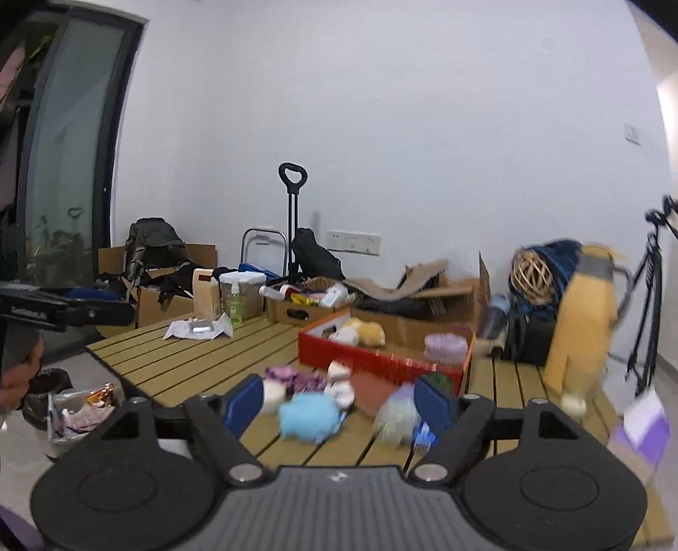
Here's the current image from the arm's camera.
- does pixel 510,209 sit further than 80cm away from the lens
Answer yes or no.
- yes
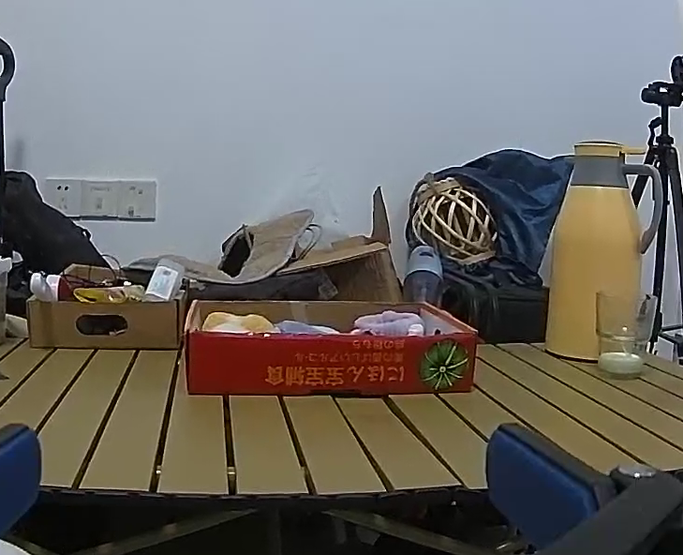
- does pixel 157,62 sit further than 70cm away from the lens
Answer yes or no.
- yes
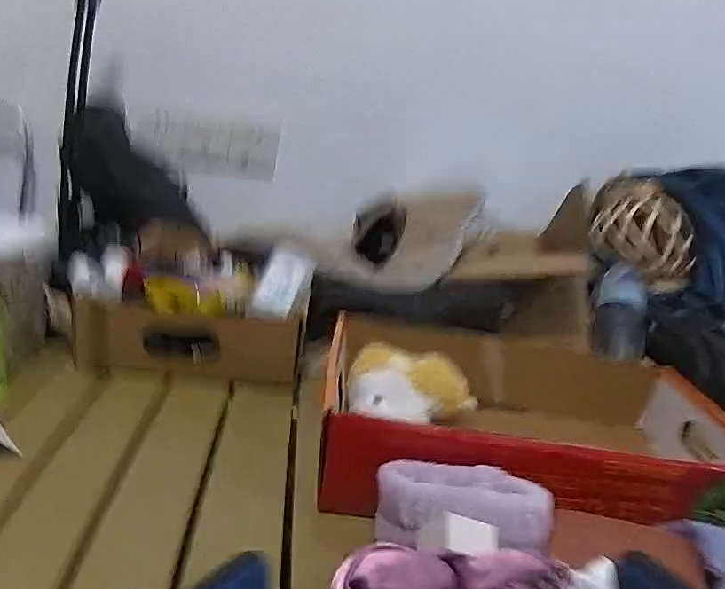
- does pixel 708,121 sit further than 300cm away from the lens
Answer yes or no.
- no
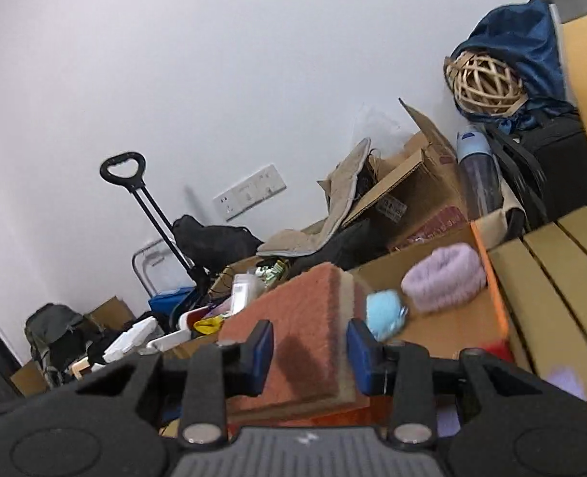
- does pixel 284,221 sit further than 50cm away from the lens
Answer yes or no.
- yes
